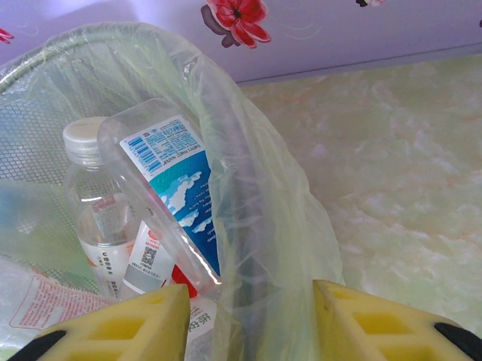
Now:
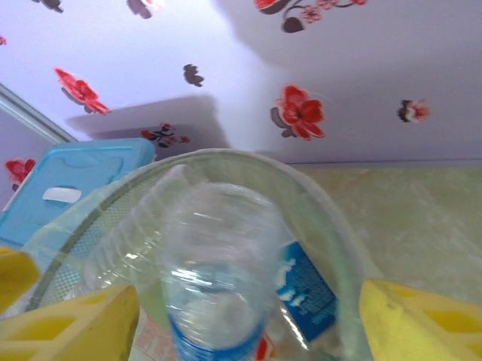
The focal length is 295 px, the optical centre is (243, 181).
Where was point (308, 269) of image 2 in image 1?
hidden
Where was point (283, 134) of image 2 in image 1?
[223, 44]
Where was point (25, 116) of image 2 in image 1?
out of view
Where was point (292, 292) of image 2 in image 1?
[194, 213]
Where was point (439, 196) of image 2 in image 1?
[403, 97]
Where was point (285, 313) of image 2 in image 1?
[187, 243]
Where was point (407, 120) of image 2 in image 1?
[366, 4]
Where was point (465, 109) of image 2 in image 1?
out of view
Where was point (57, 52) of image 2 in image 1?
out of view
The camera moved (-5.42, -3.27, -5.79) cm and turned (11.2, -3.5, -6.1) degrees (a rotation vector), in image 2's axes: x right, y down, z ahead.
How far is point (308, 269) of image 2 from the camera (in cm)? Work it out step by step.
Match in image 1: hidden, so can't triangulate
Depth ≈ 21.7 cm
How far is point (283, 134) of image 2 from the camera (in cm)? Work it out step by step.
Match in image 1: (223, 44)
Lens distortion: small
With the camera's turn undone = (223, 44) rotated by (-11.2, 3.5, 6.1) degrees = (253, 109)
Shift in x = 253 - 283 = -30 px
Pixels from centre = 253 - 243 = 10 px
Depth = (focal length * move right - pixels from centre * move ahead) / shift = (295 * (-5.42) - 10 * (-5.79)) / (-30) = (-1598.9 - (-57.9)) / (-30) = -1541 / (-30) = 51.4 cm
